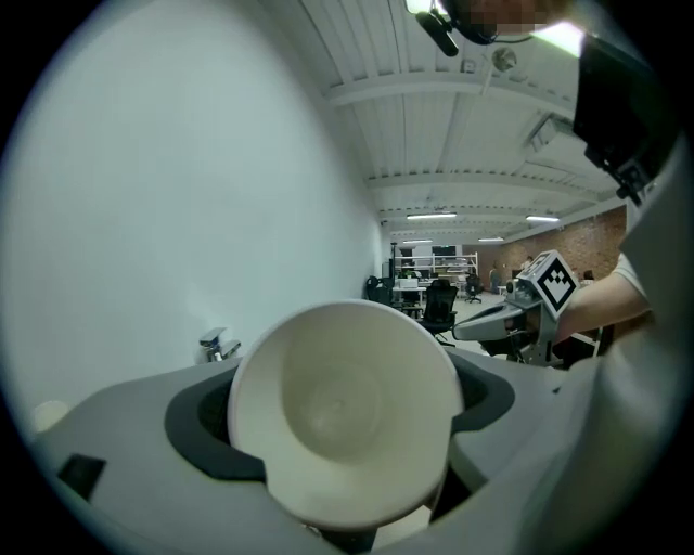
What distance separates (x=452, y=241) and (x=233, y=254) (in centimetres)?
587.1

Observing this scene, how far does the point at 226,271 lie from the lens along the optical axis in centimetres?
43.7

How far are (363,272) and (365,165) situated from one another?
1720 mm

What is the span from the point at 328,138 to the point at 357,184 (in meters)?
1.014

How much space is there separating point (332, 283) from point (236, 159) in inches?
39.69

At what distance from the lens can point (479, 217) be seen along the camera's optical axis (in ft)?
13.046

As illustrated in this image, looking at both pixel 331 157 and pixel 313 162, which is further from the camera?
pixel 331 157

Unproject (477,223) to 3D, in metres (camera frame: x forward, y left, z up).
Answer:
(4.250, -4.044, 1.596)

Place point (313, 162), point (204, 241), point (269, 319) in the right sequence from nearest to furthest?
point (204, 241)
point (269, 319)
point (313, 162)

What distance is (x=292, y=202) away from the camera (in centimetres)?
74.8

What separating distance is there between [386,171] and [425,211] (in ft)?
7.167

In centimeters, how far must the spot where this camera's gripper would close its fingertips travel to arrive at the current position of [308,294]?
86.0

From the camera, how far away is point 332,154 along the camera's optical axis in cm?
119.3

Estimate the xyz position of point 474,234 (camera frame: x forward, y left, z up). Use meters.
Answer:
(4.549, -4.133, 1.316)

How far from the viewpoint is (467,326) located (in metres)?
0.198

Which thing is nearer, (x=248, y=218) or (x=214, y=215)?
(x=214, y=215)

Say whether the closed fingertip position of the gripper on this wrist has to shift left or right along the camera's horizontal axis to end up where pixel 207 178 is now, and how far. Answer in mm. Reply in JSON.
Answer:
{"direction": "left", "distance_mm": 408}

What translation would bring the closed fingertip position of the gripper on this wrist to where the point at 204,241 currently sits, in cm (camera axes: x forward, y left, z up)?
(25.2, 40.7, 14.6)

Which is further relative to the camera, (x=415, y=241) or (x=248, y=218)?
(x=415, y=241)

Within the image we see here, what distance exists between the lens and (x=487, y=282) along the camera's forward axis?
4.735 meters

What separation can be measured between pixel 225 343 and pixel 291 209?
631 mm

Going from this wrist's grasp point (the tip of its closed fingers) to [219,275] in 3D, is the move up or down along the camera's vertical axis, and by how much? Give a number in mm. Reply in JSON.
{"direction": "up", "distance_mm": 49}

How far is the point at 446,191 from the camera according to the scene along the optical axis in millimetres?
3006

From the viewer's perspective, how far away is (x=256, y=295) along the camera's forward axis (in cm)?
56.1

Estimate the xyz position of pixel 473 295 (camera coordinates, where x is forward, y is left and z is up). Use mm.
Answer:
(4939, -4380, -736)

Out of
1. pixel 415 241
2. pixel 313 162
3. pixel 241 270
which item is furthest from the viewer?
pixel 415 241

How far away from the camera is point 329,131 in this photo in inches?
43.65
